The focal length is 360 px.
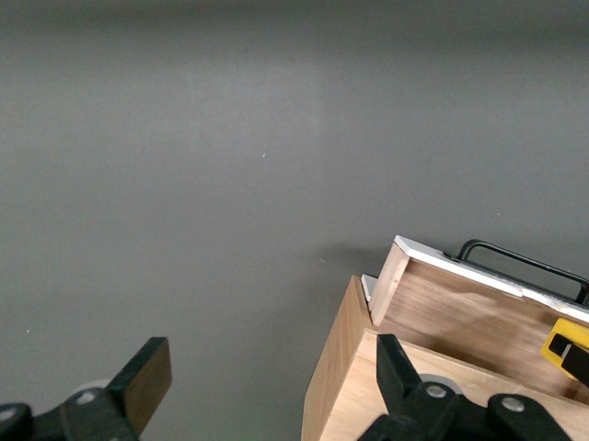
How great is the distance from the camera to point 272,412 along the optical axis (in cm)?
68.1

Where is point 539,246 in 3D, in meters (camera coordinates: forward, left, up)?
(0.582, -0.399, -0.037)

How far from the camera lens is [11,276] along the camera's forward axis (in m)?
0.678

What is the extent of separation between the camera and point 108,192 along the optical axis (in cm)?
63.1

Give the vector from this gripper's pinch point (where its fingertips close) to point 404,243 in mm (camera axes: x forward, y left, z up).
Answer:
(268, -140, 39)

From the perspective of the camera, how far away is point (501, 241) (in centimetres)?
58.6

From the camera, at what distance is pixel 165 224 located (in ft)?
2.076

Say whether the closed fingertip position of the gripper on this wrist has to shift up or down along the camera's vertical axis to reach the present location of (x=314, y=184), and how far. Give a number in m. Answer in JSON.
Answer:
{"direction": "up", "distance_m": 0.130}

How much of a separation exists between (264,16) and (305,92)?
13.3 centimetres

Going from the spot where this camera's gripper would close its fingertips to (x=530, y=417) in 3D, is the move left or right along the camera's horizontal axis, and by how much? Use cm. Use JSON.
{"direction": "right", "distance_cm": 7.1}

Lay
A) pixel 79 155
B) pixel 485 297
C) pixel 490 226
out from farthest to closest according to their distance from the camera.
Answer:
pixel 79 155 → pixel 490 226 → pixel 485 297

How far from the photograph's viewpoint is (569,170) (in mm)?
558

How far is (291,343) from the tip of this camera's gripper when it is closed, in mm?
512

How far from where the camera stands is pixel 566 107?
542 mm

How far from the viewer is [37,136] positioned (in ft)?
2.048

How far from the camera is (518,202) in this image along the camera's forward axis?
1.880 ft

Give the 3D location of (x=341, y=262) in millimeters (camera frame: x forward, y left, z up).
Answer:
(616, -77, -65)

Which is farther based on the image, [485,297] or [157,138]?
[157,138]

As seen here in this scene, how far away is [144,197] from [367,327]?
44.1cm

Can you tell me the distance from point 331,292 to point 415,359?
23.2 cm

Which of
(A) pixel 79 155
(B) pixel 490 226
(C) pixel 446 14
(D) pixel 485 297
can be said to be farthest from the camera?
(A) pixel 79 155

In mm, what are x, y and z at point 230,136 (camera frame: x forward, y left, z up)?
(595, 112, 147)

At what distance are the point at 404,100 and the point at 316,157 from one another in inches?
6.49

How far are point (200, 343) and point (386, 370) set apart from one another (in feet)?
1.968

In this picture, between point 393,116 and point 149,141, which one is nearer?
point 393,116

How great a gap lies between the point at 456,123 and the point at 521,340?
0.331 metres

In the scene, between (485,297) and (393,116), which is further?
(393,116)
